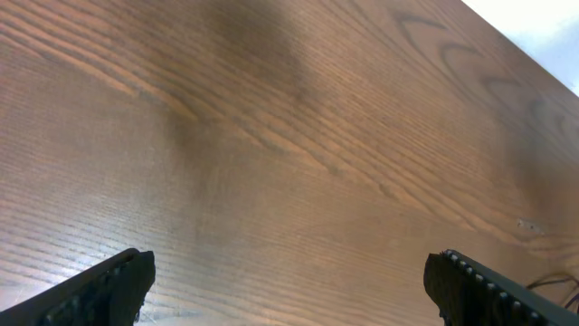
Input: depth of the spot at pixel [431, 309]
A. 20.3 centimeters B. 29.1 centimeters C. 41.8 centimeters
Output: C. 41.8 centimeters
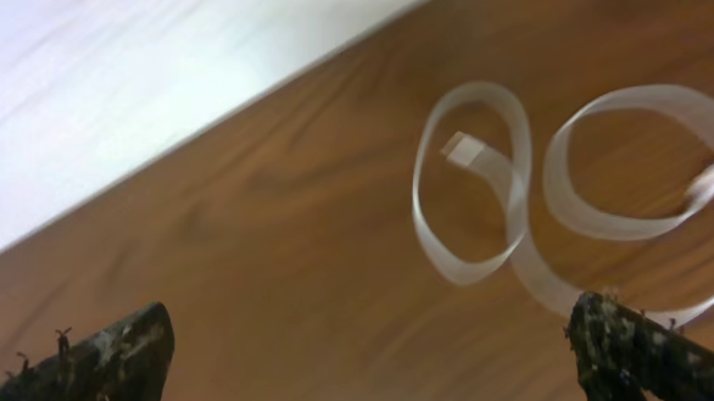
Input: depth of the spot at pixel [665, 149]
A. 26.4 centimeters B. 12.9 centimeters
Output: A. 26.4 centimeters
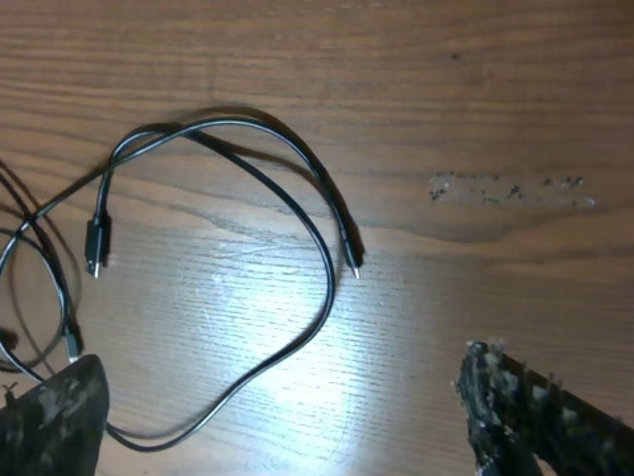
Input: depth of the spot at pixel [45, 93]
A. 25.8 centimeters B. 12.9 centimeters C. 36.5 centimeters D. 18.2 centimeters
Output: A. 25.8 centimeters
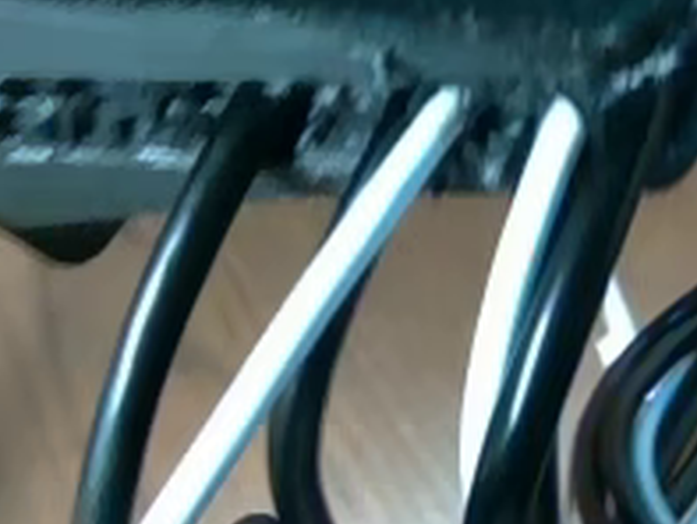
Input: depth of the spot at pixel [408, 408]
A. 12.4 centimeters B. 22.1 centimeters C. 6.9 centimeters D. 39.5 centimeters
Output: D. 39.5 centimeters
